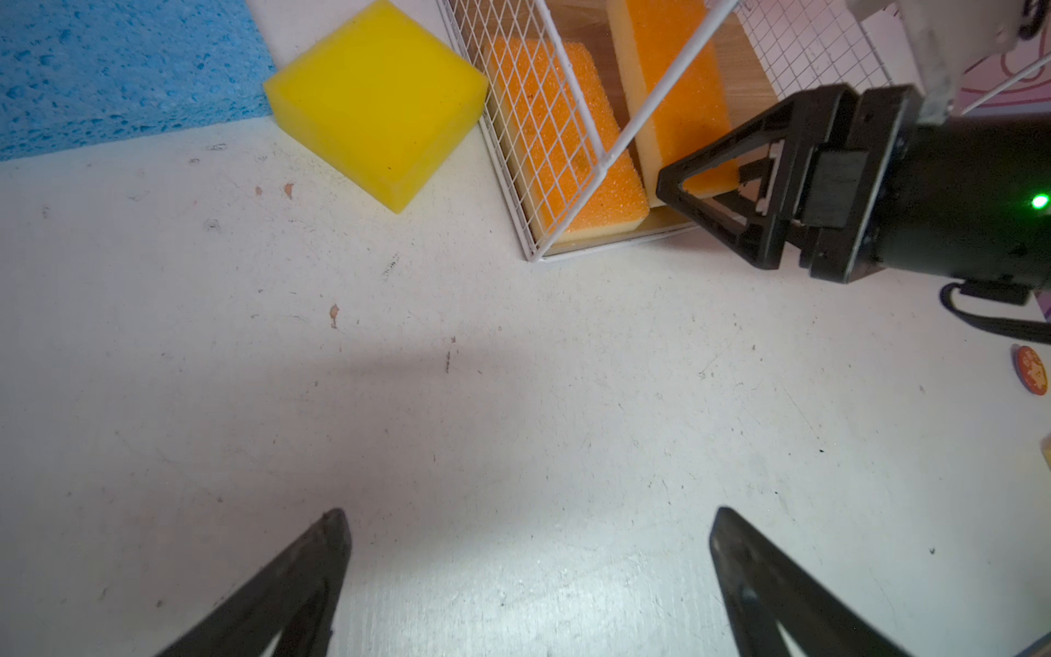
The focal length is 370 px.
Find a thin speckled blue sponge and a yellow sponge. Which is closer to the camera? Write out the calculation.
Thin speckled blue sponge: at (111, 71), depth ≈ 15.5 cm
Yellow sponge: at (377, 99), depth ≈ 18.2 cm
Compare the depths: 15.5 < 18.2
Answer: thin speckled blue sponge
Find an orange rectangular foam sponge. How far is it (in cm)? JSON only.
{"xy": [651, 26], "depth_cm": 21.1}
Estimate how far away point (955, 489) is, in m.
0.300
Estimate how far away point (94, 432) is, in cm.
13.4
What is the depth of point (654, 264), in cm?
25.1
